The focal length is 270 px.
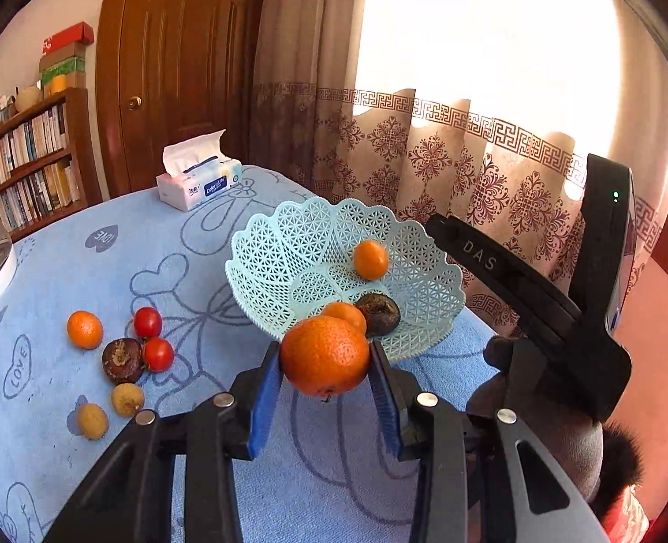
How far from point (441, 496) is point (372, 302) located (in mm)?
198

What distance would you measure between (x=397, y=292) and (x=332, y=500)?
0.208 meters

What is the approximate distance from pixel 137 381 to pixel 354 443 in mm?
178

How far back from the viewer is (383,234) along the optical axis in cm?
31.6

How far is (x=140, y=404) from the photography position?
0.145m

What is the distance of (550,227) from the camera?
35.0 centimetres

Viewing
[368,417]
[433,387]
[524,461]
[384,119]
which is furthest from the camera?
[384,119]

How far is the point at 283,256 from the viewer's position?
0.950ft

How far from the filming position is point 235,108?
1.122 meters

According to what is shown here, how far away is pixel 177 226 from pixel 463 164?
577 mm

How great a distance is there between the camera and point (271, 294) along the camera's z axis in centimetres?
25.0

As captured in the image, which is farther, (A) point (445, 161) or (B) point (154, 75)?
(B) point (154, 75)

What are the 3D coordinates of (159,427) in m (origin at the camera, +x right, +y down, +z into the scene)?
(-0.052, 0.047, 0.059)

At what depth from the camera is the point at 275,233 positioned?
11.33 inches

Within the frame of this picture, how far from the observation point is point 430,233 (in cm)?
19.1

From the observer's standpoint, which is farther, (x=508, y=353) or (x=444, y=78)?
(x=444, y=78)

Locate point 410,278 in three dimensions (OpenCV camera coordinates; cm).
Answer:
(8.2, 0.8, 28.5)

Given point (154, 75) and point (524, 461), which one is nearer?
point (524, 461)

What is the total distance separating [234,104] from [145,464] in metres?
1.457

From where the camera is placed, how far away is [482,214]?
0.447m

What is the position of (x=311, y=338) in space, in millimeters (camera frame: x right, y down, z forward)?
(-9, 26, 103)

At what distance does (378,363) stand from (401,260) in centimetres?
21.5

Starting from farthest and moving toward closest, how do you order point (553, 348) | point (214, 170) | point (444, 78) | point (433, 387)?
point (444, 78), point (214, 170), point (433, 387), point (553, 348)
